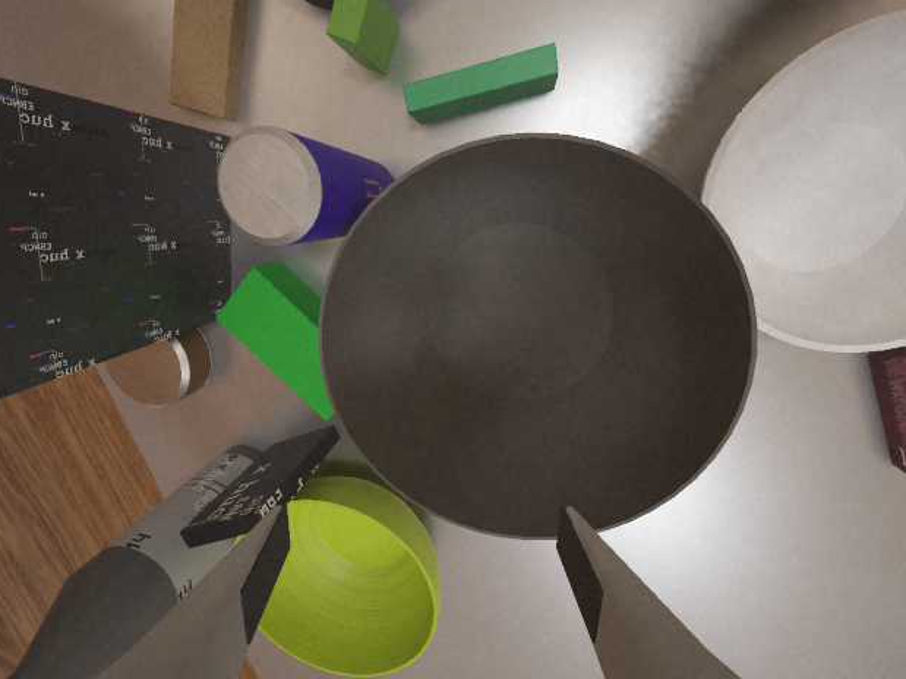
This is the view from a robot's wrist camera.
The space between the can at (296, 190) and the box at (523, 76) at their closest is 38 mm.
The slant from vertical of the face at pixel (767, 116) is 42°.
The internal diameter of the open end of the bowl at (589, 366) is 217 mm.
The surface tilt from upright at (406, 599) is 36°.
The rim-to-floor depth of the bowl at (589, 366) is 102 mm.
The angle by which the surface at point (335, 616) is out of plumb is 27°.
